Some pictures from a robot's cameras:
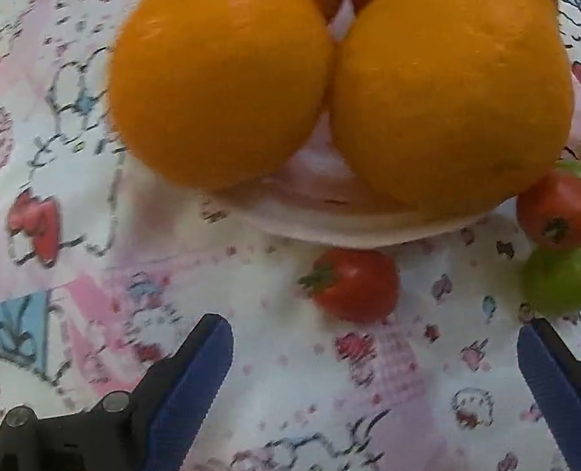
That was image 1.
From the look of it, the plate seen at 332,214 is 0.147 m from the camera.
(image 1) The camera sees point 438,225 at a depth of 0.132 m.
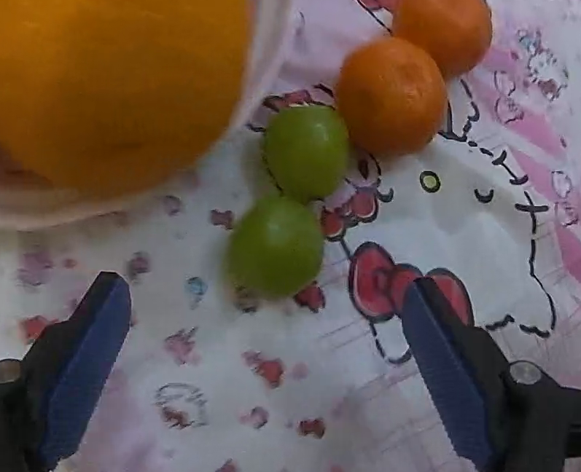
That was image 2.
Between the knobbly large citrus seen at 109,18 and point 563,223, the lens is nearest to the knobbly large citrus seen at 109,18.
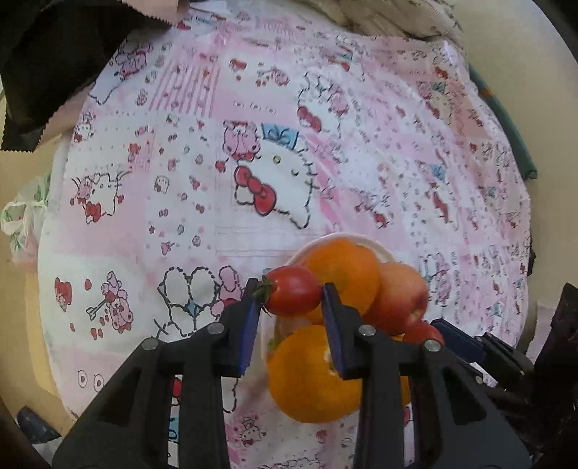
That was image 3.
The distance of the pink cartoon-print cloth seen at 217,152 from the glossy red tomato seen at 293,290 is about 0.181 m.
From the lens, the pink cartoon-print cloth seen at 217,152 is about 0.219 m away.
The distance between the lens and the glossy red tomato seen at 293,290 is 0.103 m.
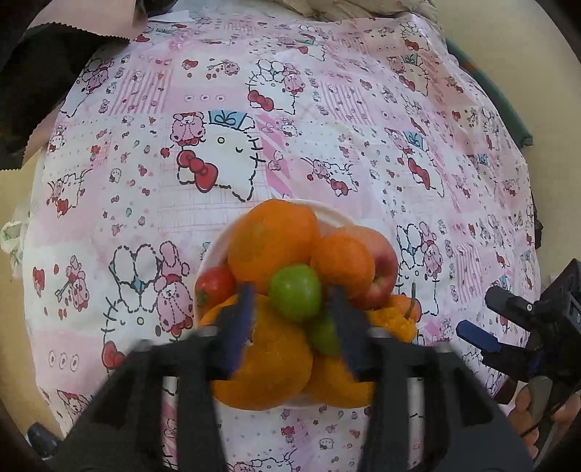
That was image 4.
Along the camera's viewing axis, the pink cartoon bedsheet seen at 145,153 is 0.197 m out.
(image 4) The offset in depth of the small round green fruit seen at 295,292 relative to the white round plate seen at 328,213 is -0.118 m.
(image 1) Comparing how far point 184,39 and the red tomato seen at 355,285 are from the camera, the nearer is point 184,39.
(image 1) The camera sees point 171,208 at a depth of 0.169 m.
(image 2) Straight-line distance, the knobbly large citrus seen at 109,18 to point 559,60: 0.219 m.
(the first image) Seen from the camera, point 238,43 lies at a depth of 0.098 m.
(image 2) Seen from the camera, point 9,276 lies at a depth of 0.141 m.
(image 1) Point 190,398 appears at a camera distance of 0.089 m.
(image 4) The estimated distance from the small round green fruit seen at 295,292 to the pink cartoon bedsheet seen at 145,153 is 0.220 m.
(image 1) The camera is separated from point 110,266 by 0.161 m.
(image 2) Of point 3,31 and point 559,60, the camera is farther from point 559,60.
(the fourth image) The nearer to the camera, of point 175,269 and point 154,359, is point 154,359.
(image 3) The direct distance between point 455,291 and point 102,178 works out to 0.524 m.
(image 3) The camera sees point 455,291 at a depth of 0.301 m.
